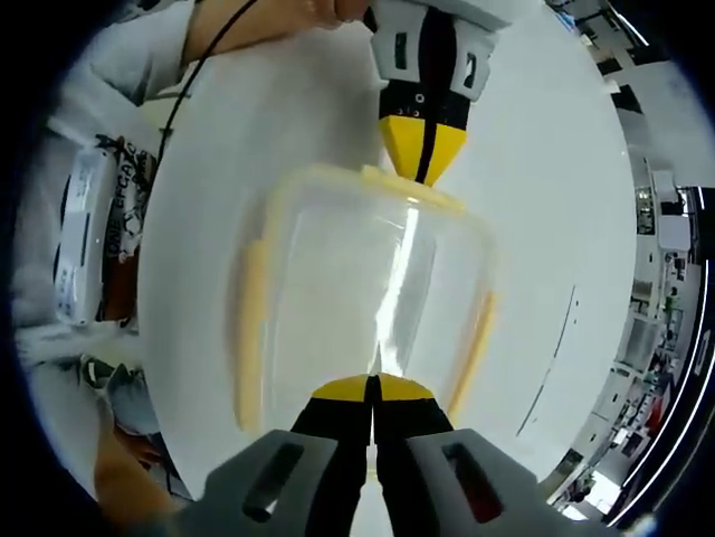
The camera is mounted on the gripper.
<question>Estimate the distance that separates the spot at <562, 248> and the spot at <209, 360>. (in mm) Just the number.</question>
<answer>442</answer>
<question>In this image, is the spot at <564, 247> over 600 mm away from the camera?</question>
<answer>No</answer>
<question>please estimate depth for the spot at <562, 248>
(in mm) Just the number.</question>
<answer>256</answer>
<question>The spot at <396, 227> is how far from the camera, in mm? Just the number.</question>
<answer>190</answer>
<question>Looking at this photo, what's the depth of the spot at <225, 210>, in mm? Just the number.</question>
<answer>154</answer>
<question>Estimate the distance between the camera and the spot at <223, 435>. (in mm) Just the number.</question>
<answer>168</answer>
